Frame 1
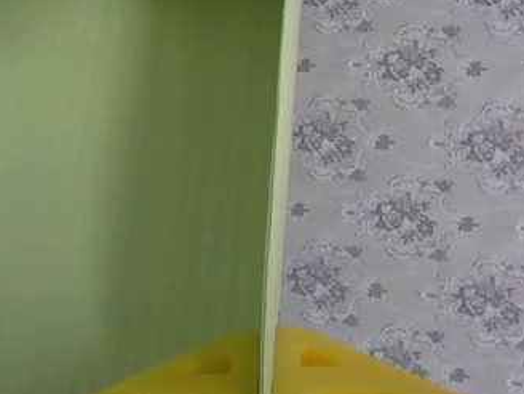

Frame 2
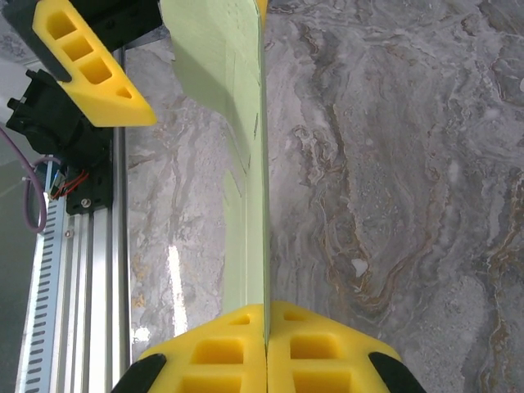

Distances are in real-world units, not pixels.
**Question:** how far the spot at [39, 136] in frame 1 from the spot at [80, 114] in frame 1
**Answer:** approximately 1.0 centimetres

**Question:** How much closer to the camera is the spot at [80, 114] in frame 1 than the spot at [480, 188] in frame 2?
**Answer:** 26.8 centimetres

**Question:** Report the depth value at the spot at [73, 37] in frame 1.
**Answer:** approximately 13.2 centimetres

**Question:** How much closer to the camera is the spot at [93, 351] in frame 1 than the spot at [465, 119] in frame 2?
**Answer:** 31.8 centimetres

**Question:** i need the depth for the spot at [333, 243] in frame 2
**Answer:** approximately 40.0 centimetres

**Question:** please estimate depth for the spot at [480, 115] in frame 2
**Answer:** approximately 44.3 centimetres

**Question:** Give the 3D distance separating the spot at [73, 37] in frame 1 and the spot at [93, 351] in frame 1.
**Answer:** approximately 6.5 centimetres

